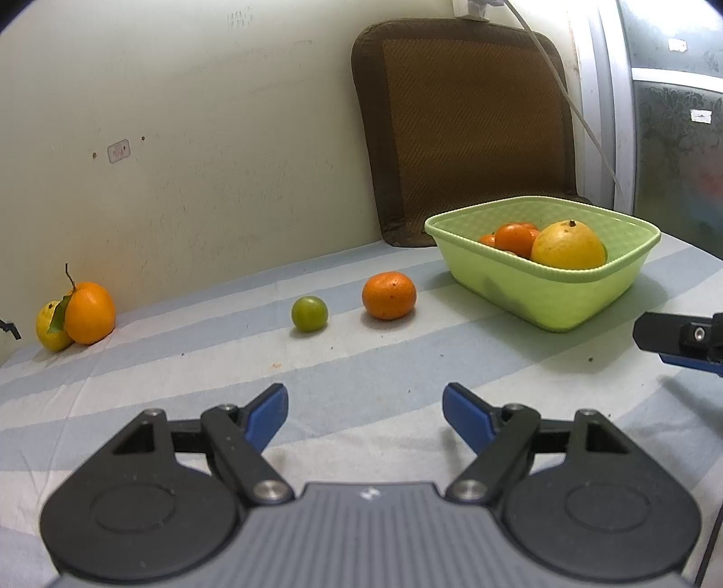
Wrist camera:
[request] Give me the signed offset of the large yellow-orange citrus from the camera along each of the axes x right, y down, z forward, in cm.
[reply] [14.5, -4.7, 21.1]
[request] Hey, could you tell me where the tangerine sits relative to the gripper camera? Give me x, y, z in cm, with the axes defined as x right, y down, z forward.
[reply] [1.5, -1.1, 24.6]
